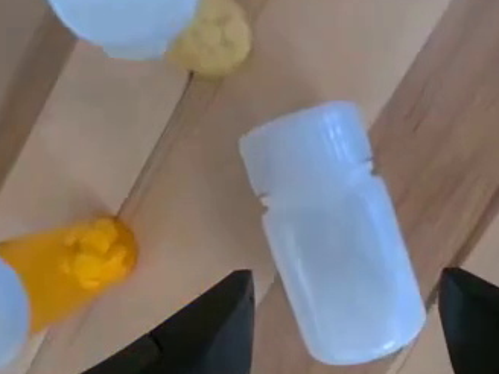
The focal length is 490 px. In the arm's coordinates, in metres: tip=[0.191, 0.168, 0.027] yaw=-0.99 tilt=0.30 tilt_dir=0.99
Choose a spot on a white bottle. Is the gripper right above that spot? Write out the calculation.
White bottle: pixel (335, 234)
Where the gripper would land: (355, 288)
Error right in the image ≈ -0.003 m
Error up in the image ≈ 0.013 m
Image right, in the arm's axes = (cos(yaw), sin(yaw)) = (cos(-0.99), sin(-0.99)) = (0.549, -0.836)
Image up, in the arm's axes = (-sin(yaw), cos(yaw)) = (0.836, 0.549)
Move = error right × image right + error up × image up = -0.003 × (0.549, -0.836) + 0.013 × (0.836, 0.549) = (0.009, 0.010) m
New position = tip + move = (0.191, 0.168) + (0.009, 0.010) = (0.200, 0.178) m
Distance to move = √(0.009² + 0.010²) = 0.013 m
Lined up (within 0.02 m)? 0.013 < 0.02, so yes
